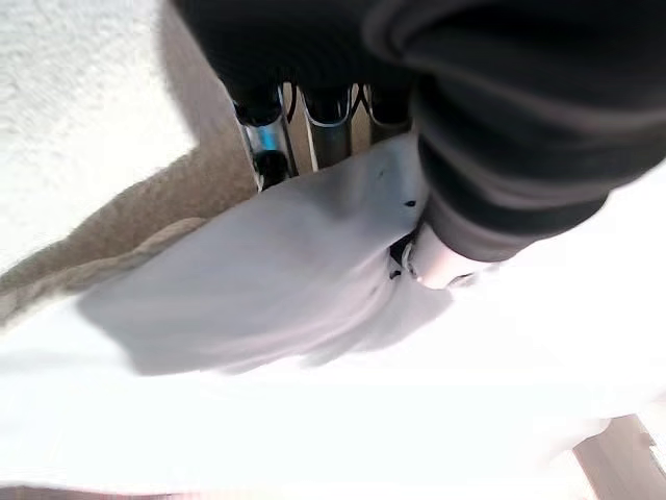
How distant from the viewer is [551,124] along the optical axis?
0.072m

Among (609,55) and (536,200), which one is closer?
(609,55)

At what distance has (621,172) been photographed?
0.267ft

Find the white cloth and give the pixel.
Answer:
[313, 293]

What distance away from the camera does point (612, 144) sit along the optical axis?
0.243 feet

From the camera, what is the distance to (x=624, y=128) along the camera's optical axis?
0.229 ft

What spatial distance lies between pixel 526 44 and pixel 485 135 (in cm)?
2.3

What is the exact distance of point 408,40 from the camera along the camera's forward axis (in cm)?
7.6

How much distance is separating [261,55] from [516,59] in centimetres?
7.5

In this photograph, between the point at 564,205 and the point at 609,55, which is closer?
the point at 609,55

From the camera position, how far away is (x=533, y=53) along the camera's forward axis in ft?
0.207

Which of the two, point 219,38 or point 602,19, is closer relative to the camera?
point 602,19

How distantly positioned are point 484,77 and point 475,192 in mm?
36

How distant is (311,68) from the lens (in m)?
0.103

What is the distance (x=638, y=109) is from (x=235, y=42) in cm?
10.4

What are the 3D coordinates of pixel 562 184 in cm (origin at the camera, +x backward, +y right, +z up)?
(-8.4, 5.7, 2.2)

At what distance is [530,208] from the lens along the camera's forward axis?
100 millimetres

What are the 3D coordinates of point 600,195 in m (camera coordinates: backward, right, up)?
(-0.093, 0.074, 0.021)
